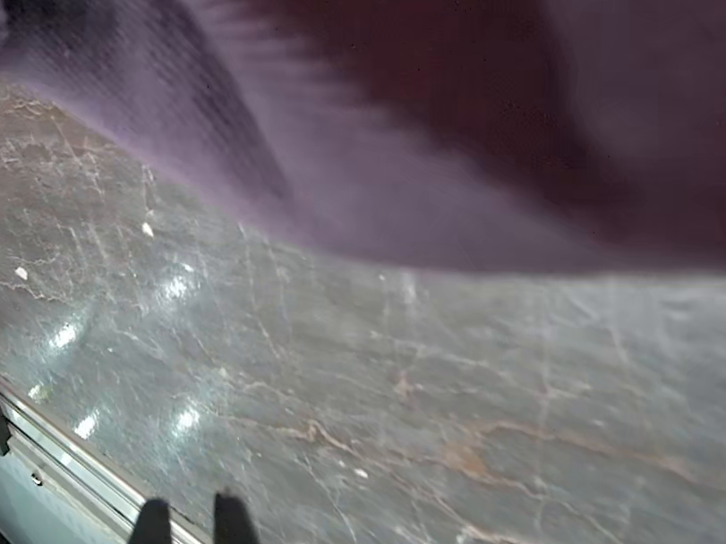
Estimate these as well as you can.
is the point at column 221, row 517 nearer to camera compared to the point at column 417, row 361 Yes
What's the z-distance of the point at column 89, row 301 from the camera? 22.8 cm
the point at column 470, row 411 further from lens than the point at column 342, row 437 No
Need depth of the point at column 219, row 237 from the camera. 16.9 cm
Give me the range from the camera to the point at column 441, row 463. 18.3 cm
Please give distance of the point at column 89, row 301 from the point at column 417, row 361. 13.8 cm
